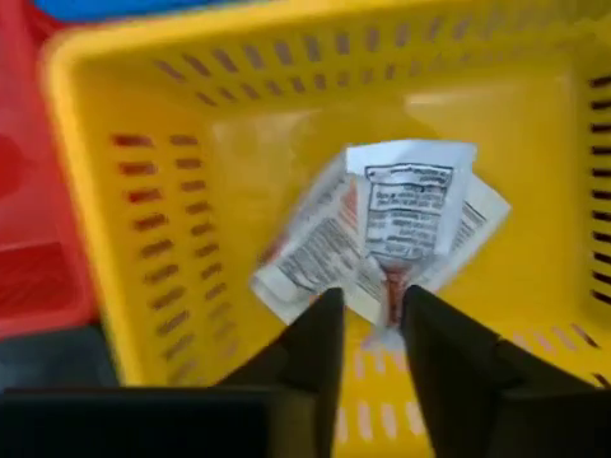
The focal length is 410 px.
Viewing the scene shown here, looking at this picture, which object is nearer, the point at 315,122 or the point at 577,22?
the point at 577,22

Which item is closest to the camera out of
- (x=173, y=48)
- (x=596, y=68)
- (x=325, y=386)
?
(x=325, y=386)

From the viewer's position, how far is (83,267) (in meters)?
0.094

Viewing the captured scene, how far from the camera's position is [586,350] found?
12.5cm

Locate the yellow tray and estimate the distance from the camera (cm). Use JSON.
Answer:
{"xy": [152, 152], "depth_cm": 11.3}

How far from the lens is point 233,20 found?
8.2 cm

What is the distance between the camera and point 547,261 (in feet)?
0.452

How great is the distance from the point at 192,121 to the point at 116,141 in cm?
3.6

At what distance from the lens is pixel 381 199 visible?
0.118 m

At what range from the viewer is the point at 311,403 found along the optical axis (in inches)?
2.11

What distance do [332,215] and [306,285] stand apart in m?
0.025

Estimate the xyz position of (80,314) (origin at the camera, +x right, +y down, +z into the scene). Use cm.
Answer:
(-5.1, 1.9, 9.5)

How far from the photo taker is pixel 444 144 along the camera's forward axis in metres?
0.116

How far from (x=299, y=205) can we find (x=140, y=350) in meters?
0.064

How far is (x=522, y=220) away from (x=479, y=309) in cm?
3.5

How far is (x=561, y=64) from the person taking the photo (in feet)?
0.409

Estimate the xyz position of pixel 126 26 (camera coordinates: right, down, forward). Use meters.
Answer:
(-0.036, -0.040, 0.084)

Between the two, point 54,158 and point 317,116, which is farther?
point 317,116
